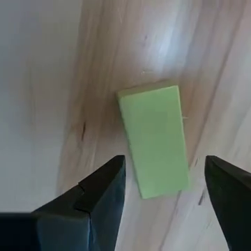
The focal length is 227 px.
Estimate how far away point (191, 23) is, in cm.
11.2
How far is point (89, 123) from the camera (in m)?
0.122
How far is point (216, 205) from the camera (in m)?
0.091
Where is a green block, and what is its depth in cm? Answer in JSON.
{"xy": [154, 140], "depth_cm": 11.4}
